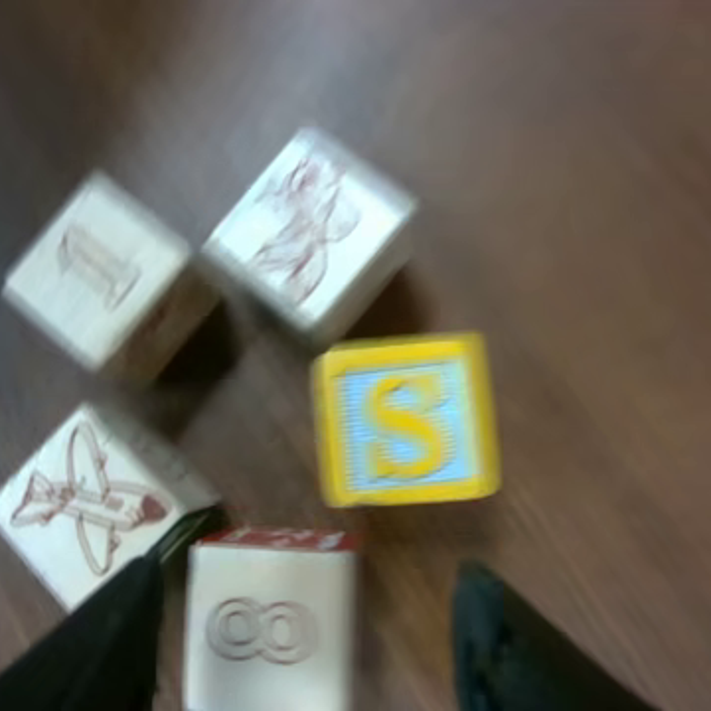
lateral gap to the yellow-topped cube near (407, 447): right by 2 cm
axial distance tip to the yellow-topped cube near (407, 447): 3 cm
